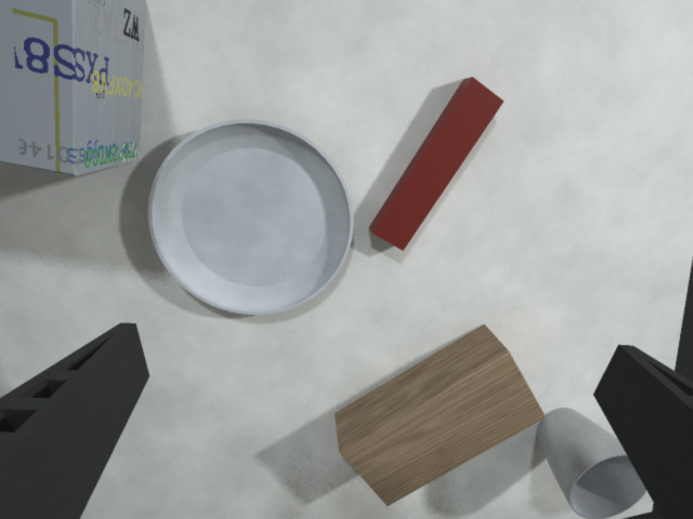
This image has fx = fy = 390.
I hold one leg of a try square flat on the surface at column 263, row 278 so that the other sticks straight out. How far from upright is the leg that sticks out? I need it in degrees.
0
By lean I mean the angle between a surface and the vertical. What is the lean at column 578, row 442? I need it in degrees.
9
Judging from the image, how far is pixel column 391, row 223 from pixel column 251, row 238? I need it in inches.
4
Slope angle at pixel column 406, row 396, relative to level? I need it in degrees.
90
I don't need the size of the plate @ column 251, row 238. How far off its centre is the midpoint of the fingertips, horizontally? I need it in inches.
2
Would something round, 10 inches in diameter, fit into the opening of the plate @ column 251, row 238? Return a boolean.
false
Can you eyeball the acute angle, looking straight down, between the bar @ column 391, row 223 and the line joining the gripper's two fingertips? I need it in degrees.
61
